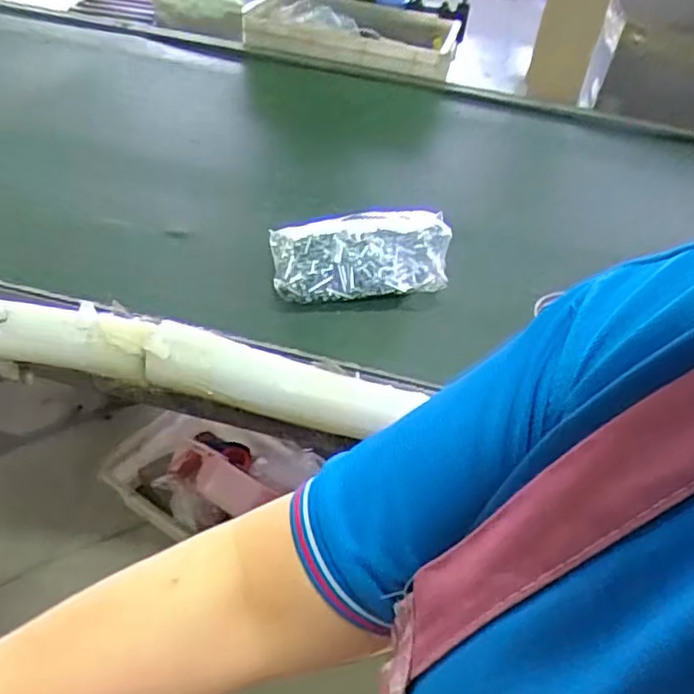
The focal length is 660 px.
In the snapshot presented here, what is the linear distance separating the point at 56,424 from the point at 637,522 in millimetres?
2093

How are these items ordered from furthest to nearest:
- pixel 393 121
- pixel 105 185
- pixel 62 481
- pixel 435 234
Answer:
pixel 62 481
pixel 393 121
pixel 105 185
pixel 435 234

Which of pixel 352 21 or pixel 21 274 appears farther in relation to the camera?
pixel 352 21

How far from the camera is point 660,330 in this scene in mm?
227

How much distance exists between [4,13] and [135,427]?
1110 millimetres

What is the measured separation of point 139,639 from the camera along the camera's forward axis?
0.30 metres

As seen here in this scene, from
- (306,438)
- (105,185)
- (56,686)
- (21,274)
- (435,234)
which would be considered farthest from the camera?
(105,185)

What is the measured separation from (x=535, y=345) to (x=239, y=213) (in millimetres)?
1058

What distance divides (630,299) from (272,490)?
58.27 inches

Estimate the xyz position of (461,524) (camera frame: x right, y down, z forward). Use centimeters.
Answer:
(4.6, 7.1, 26.4)

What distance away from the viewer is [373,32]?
1.92 m

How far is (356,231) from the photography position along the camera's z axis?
99.7 centimetres

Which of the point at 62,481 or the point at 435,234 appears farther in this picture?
the point at 62,481

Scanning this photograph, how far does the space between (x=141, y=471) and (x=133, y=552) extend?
8.70 inches

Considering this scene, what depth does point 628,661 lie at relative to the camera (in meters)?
0.18

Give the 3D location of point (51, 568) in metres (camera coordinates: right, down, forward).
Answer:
(-0.687, 0.516, 1.535)

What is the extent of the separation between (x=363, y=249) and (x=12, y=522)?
49.24 inches

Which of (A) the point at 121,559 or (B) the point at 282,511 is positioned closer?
(B) the point at 282,511

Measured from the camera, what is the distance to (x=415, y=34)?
1955 mm

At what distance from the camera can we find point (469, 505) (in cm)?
26.3

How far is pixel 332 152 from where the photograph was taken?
5.062 feet

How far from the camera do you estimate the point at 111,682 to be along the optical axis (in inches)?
11.76

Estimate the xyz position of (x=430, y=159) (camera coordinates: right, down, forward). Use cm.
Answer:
(19.6, -44.0, 154.8)
